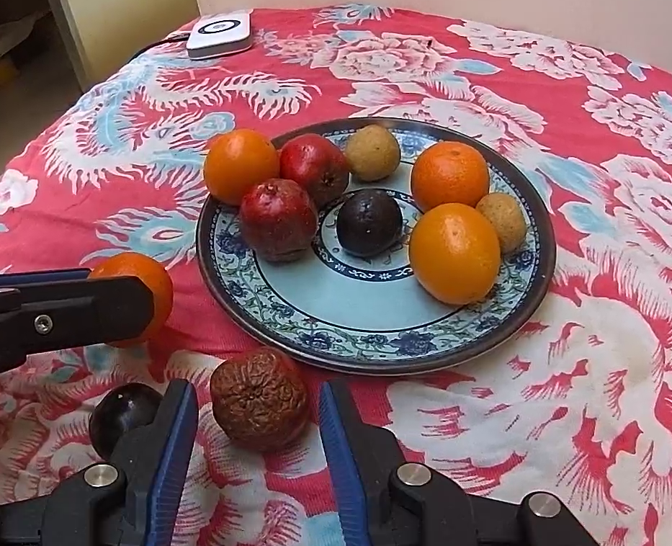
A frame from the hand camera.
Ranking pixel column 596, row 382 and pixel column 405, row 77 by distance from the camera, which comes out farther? pixel column 405, row 77
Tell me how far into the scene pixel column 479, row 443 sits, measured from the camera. 128 mm
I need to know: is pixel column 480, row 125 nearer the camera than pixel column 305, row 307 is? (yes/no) no
